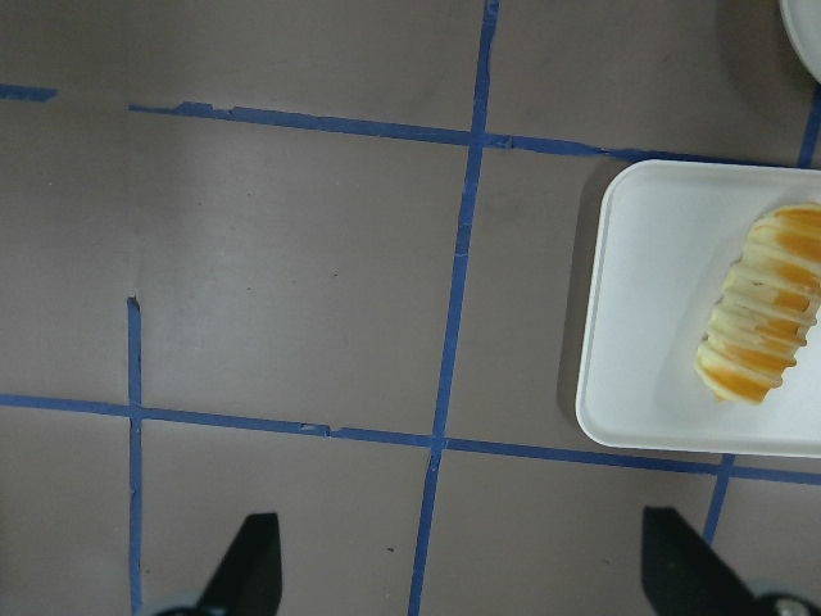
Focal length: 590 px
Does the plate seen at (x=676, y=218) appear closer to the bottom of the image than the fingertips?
No
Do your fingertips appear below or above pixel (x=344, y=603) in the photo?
Above
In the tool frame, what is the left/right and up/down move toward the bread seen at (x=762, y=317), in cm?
23.2 cm right / 2.8 cm up
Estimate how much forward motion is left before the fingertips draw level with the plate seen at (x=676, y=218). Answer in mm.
286 mm
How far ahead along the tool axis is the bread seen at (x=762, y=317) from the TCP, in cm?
25.7 cm
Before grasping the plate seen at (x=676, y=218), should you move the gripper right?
Yes
